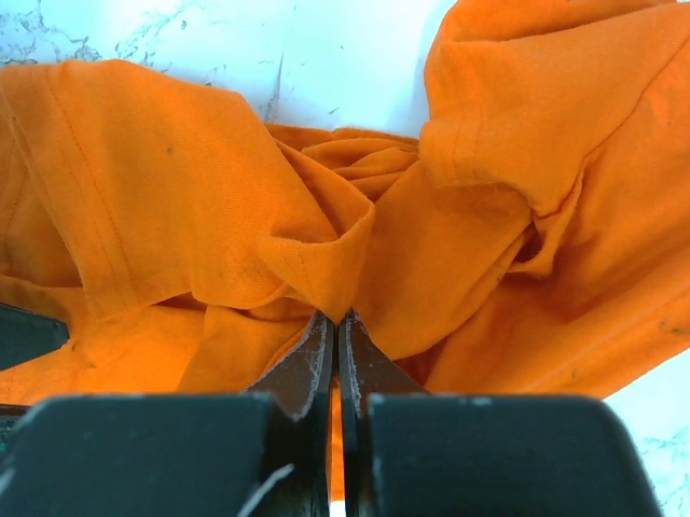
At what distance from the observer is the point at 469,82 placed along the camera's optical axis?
0.150 metres

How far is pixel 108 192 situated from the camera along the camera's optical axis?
173mm

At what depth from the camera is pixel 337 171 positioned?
0.178m

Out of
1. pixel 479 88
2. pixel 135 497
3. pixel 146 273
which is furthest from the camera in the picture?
pixel 146 273

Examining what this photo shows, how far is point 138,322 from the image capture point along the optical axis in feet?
0.641

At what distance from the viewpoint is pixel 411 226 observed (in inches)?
6.51

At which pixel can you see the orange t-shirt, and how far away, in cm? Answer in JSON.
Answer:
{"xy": [162, 205], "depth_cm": 16.7}

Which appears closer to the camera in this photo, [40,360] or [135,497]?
[135,497]

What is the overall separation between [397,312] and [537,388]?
0.182 feet

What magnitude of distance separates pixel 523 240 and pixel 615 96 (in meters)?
0.058

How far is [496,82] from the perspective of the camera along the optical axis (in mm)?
144

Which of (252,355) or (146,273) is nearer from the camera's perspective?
(252,355)

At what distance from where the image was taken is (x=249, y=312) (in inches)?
6.25

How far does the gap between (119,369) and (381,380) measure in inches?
6.59

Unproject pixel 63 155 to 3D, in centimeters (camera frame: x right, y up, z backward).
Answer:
(-11.5, 4.3, -17.2)

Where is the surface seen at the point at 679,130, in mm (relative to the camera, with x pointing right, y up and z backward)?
(123, 47, -152)

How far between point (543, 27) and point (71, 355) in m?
0.251

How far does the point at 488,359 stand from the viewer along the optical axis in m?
0.160
